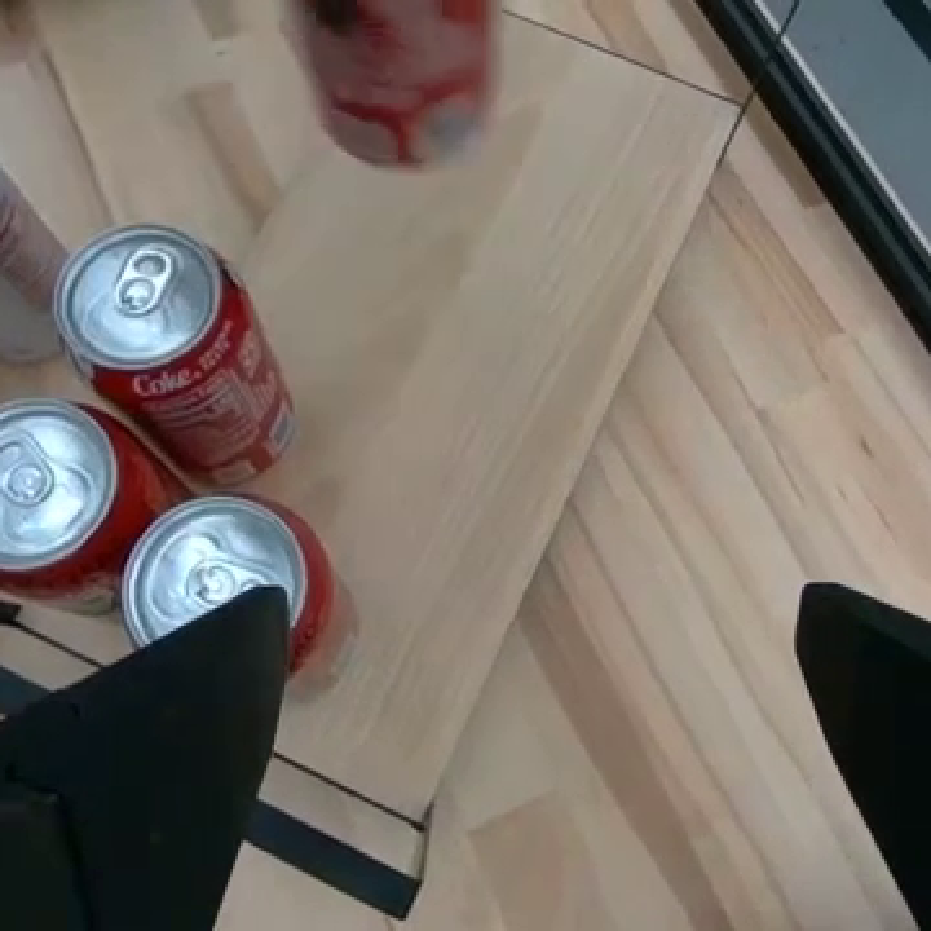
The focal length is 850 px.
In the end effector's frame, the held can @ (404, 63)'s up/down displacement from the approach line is 3.2 in up.
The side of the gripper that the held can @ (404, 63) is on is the left.
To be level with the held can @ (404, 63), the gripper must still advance 6.7 in.
